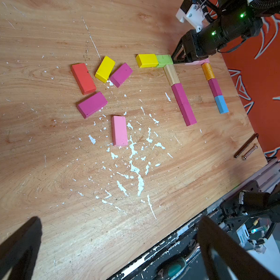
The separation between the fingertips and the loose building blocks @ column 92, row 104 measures 26 centimetres.
